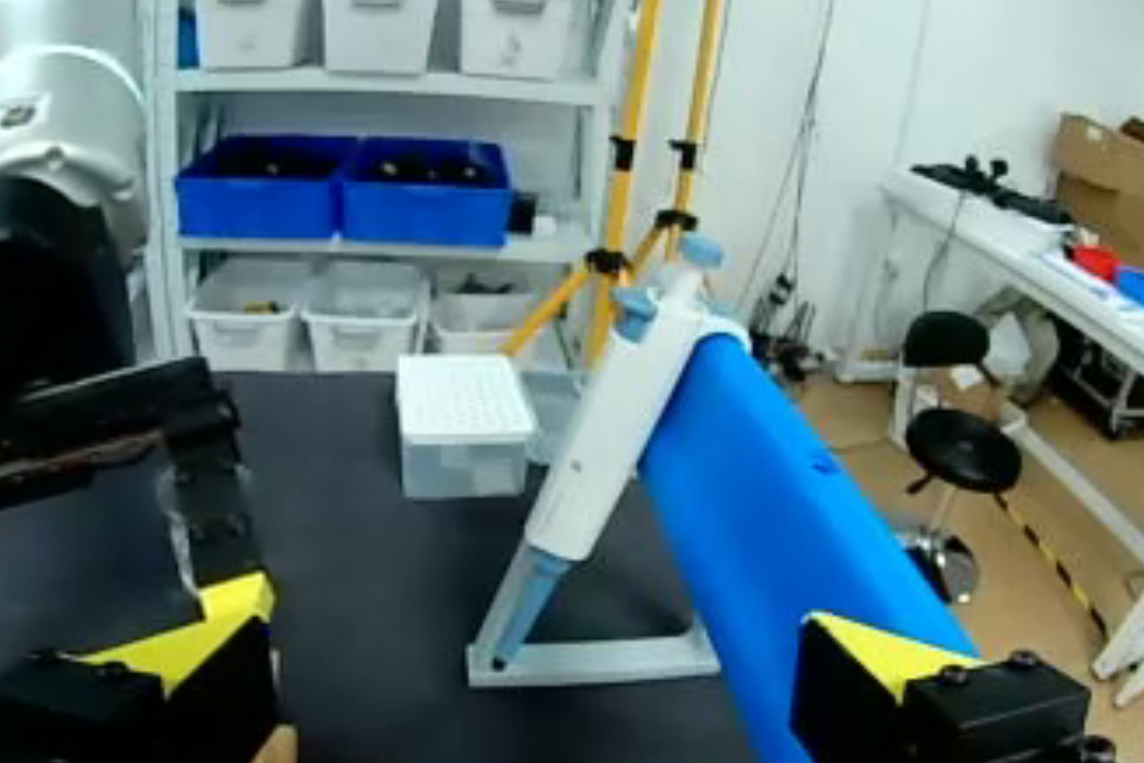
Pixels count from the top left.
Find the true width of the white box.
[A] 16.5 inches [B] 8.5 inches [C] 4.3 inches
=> [C] 4.3 inches
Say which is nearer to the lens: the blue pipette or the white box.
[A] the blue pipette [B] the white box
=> [A] the blue pipette
